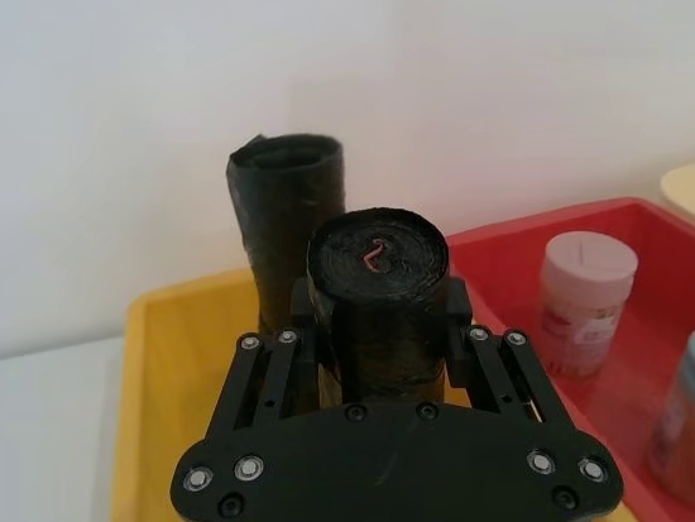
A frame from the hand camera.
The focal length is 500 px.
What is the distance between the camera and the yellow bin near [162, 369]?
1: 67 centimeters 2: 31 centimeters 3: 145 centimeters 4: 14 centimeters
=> 2
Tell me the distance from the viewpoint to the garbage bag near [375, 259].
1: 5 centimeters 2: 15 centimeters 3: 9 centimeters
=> 2
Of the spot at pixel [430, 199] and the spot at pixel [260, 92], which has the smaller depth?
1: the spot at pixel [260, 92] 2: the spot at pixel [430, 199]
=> 1
